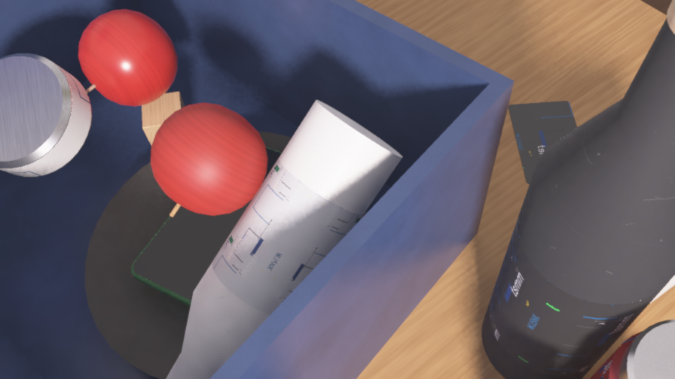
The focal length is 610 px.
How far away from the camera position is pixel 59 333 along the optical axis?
0.45m

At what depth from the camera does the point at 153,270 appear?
1.432ft

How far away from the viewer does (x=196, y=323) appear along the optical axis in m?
0.36

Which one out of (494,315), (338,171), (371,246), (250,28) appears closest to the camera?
(371,246)

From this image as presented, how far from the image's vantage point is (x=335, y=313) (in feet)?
1.01

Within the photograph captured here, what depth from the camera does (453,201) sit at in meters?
0.37

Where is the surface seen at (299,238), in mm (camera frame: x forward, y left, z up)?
(335, 21, -27)

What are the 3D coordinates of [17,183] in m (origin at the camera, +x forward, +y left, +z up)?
(0.532, 0.280, 0.005)

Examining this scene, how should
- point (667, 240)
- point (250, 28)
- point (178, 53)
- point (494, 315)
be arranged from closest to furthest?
1. point (667, 240)
2. point (494, 315)
3. point (250, 28)
4. point (178, 53)

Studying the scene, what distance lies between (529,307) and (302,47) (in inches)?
9.56

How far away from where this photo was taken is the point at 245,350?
260mm

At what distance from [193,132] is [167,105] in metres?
0.18

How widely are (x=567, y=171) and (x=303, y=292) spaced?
12.5 cm

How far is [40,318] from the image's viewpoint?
1.506 feet

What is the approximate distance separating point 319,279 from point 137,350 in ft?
0.67

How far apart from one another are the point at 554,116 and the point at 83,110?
0.39m

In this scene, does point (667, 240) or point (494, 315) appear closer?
point (667, 240)

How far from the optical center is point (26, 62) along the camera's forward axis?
1.405 ft

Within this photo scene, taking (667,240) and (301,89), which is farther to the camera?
(301,89)

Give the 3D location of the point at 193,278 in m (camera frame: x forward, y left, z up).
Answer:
(0.431, 0.102, -0.063)

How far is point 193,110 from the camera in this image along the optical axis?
336 millimetres

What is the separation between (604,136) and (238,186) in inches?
7.38

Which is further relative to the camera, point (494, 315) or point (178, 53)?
point (178, 53)
